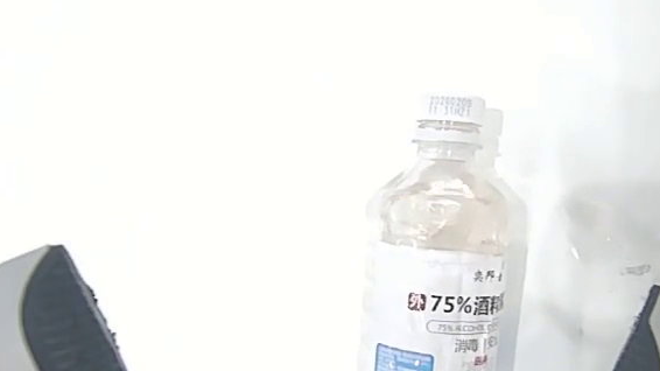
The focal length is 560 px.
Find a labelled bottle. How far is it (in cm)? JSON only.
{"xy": [437, 226], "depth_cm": 22.9}
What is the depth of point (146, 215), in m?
0.34
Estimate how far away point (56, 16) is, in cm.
33.1
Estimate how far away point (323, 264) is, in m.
0.31
